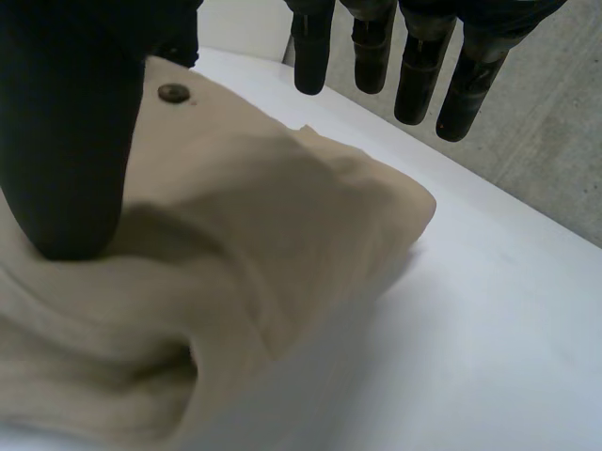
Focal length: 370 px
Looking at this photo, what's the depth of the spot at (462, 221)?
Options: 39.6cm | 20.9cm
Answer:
39.6cm
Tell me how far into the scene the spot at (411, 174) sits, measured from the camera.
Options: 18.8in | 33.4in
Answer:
18.8in
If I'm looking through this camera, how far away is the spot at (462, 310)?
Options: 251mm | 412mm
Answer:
251mm
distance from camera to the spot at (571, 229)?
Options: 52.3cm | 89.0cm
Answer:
52.3cm
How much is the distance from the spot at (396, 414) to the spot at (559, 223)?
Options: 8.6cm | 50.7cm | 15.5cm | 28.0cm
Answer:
50.7cm
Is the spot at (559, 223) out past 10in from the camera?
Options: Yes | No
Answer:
Yes
